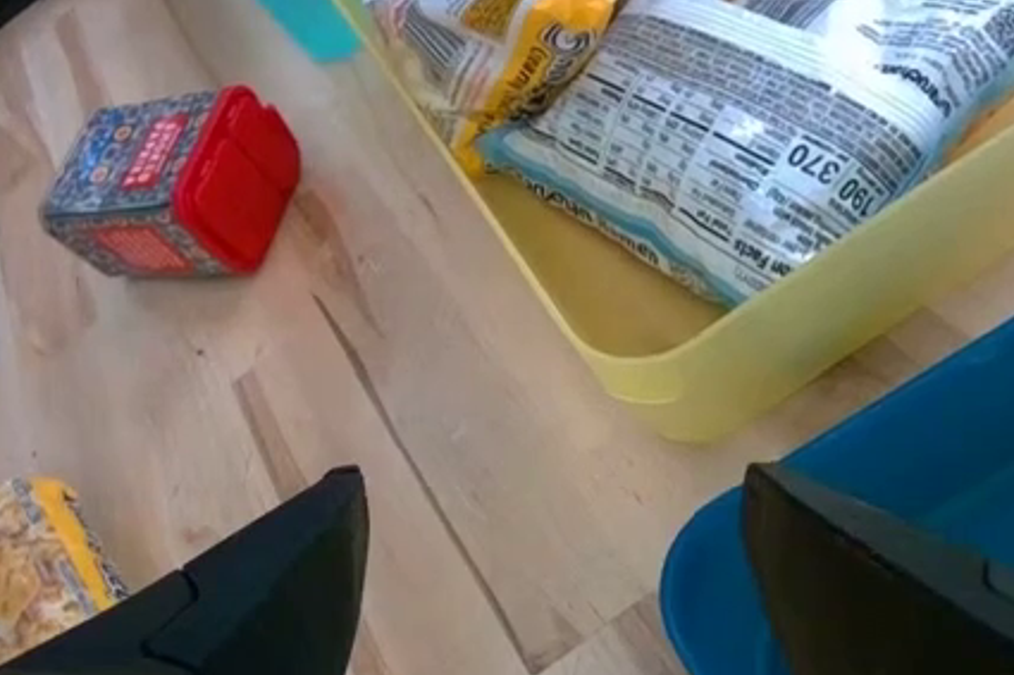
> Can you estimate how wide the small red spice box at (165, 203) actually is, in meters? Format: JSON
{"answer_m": 0.097}
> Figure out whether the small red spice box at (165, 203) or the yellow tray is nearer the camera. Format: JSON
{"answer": "yellow tray"}
